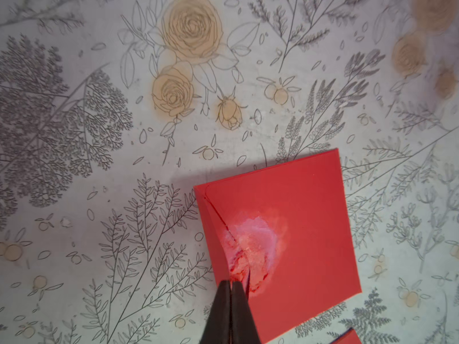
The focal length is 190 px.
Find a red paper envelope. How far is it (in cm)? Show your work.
Position in the image: (276, 224)
Edges: (264, 168), (304, 321)
Size in the image = √((304 − 264)² + (321 − 168)²) = 158 px
True size ≈ 10.3 cm
Depth = focal length × true size / size in the image = 190 × 10.3 / 158 = 12.4 cm
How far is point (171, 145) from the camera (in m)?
0.13
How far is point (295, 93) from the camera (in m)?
0.13
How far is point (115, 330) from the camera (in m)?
0.13
